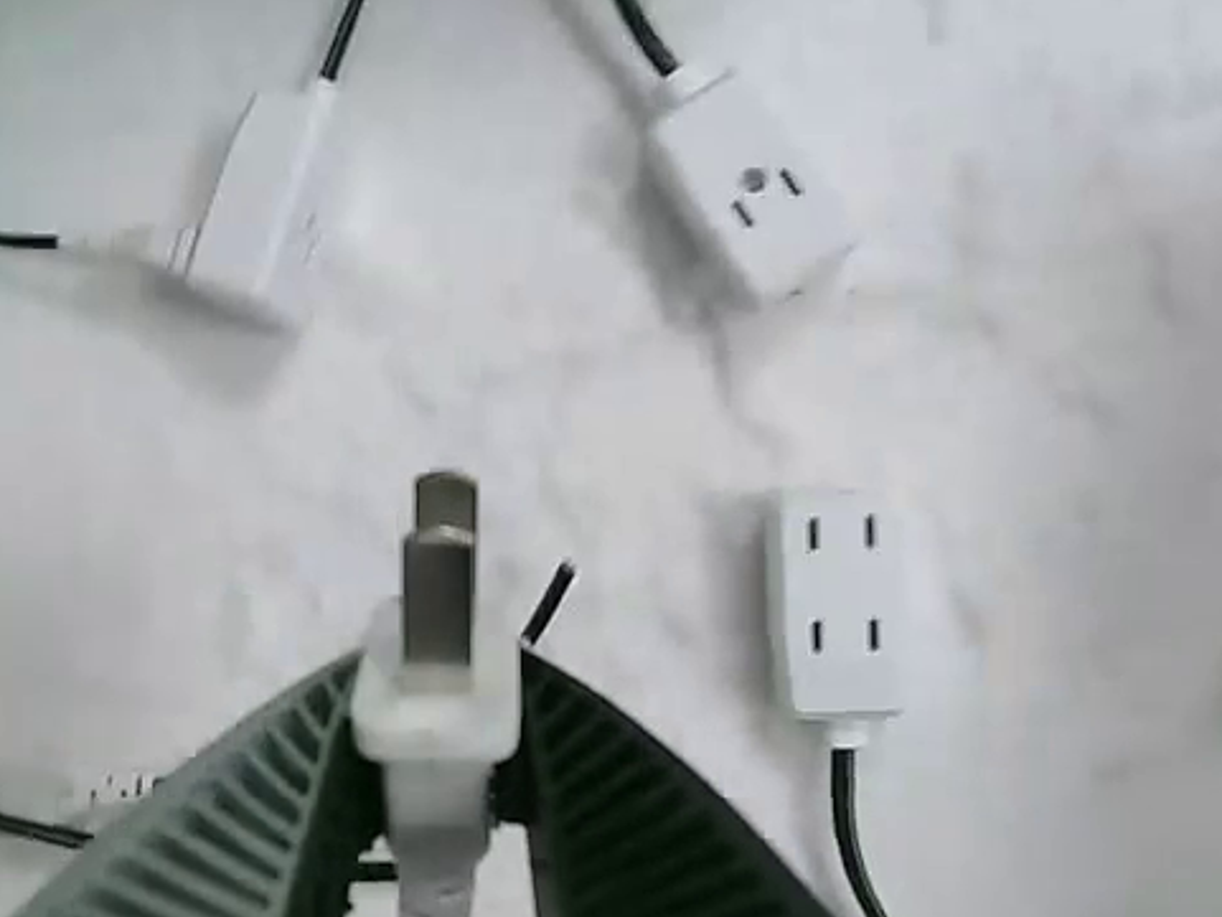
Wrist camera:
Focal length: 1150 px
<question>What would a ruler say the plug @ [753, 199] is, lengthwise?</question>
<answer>54 millimetres</answer>
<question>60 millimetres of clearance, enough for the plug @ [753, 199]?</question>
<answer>Yes</answer>
